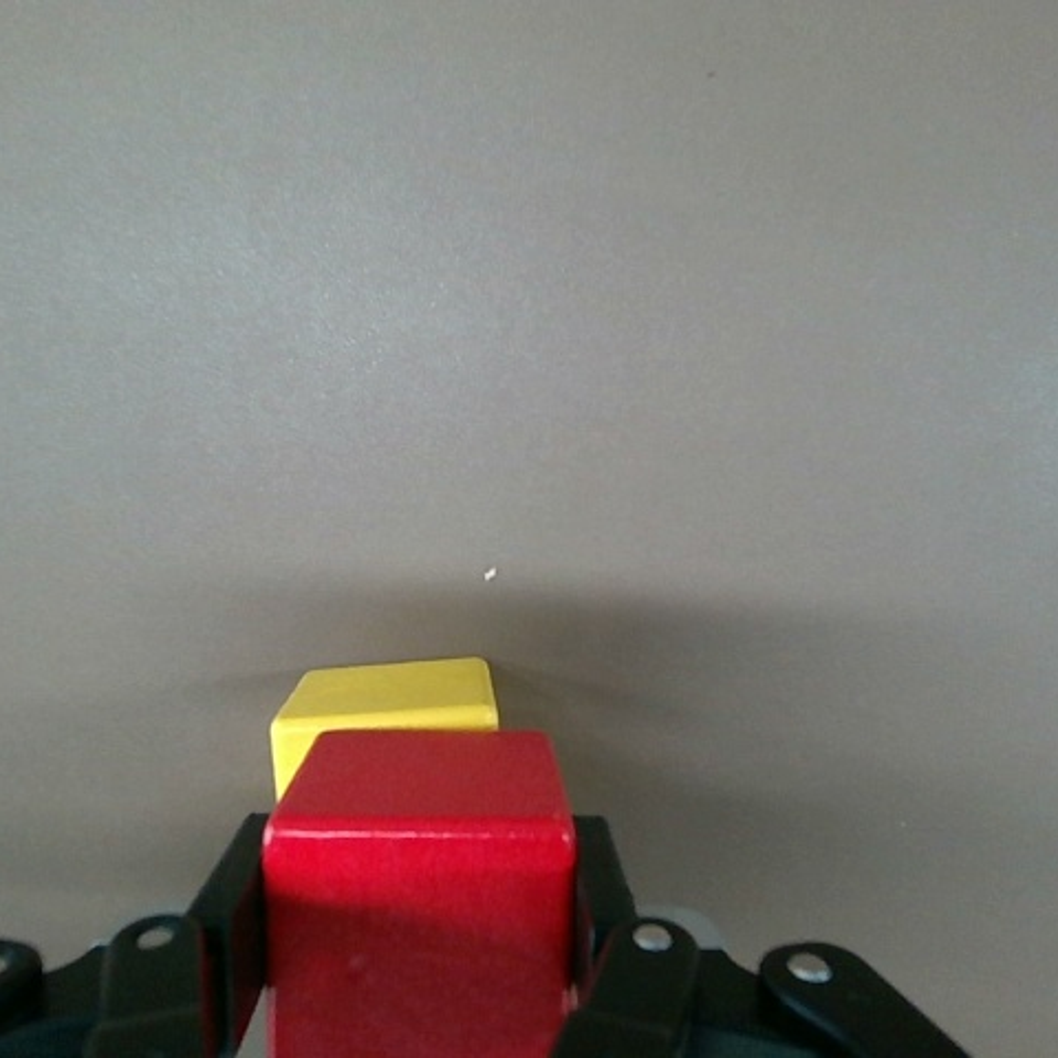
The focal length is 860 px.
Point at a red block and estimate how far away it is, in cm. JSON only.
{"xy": [419, 847], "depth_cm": 13.5}
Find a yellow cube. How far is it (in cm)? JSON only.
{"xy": [424, 695], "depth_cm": 19.7}
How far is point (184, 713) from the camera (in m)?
0.232
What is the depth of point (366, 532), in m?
0.229
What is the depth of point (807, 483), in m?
0.232
